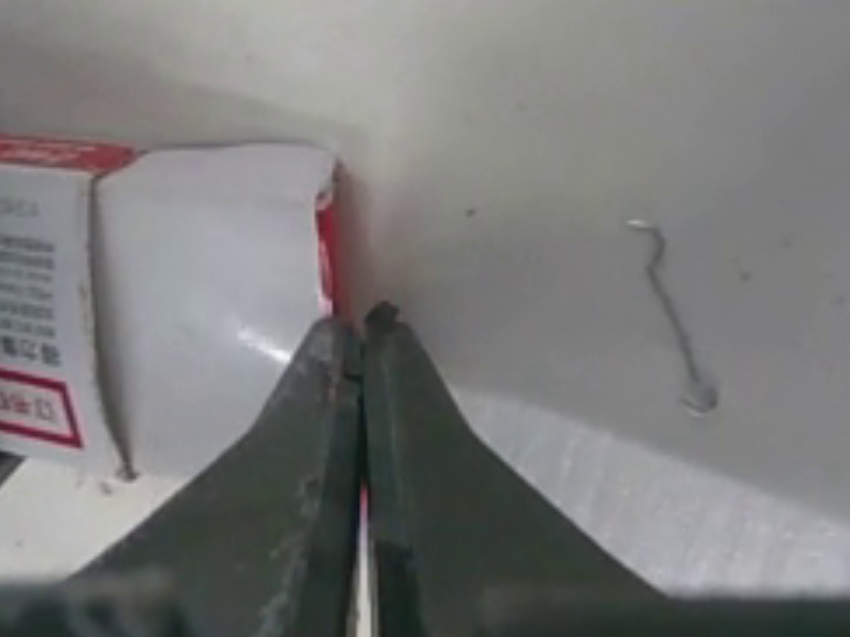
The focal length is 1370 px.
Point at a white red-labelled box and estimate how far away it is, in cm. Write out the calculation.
Position in the image: (89, 302)
Endpoints: (29, 451), (40, 136)
Size in pixels = sqrt((40 - 29)^2 + (451 - 136)^2) = 315 px
Actual size ≈ 4.0 cm
Depth = focal length * actual size / size in pixels = 1370 * 4.0 / 315 = 17.4 cm
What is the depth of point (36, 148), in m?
0.17
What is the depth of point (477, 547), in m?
0.09
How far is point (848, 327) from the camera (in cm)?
12.5
